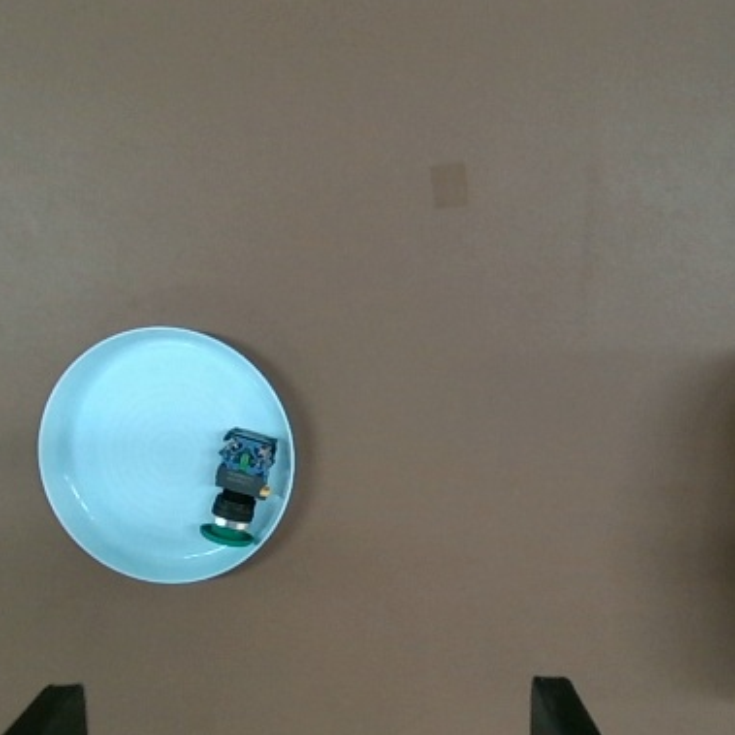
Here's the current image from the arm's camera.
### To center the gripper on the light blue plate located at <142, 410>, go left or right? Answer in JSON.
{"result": "left"}

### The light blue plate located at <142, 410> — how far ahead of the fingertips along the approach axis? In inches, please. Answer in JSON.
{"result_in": 15.1}

